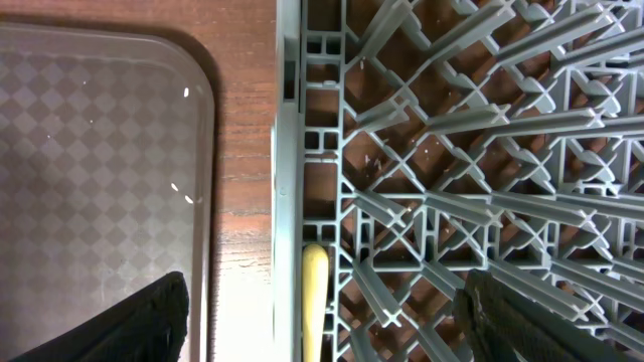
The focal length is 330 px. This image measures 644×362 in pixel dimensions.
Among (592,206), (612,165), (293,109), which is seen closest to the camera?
(293,109)

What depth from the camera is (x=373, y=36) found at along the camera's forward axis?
194 mm

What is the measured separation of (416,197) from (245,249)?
134 mm

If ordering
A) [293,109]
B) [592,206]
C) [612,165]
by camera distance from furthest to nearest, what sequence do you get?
[612,165]
[592,206]
[293,109]

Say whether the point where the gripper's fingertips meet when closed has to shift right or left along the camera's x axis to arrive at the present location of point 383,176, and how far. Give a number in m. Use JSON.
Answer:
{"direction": "right", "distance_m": 0.047}

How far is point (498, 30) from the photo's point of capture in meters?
0.246

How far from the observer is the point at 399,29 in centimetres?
24.1

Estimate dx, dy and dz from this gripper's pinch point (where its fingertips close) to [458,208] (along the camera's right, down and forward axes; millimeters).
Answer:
(85, -17, 104)

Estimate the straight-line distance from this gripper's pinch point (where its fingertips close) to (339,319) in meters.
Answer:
0.163

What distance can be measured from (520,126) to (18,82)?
0.345m

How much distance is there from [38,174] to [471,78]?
0.323 meters

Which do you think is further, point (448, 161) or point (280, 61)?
point (448, 161)

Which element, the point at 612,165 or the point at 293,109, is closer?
the point at 293,109

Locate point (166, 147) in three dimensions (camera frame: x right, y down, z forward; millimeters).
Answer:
(-111, -23, 237)

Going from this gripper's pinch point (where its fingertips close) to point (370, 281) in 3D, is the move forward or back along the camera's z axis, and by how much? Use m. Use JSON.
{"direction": "forward", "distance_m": 0.113}

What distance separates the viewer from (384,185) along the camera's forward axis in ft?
0.797

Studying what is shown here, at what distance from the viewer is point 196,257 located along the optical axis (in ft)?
0.798

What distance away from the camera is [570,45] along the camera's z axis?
24.0 centimetres

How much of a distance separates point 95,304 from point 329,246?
0.179 m

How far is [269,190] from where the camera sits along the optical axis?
0.247 meters

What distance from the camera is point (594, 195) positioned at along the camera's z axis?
0.255 meters

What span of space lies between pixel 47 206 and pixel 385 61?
0.876 feet

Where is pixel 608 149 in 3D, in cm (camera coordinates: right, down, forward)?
(22.3, -2.3, 24.9)

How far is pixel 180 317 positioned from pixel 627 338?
0.337 metres

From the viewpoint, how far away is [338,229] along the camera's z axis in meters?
0.236

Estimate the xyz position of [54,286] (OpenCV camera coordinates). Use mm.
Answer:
(-193, 78, 236)
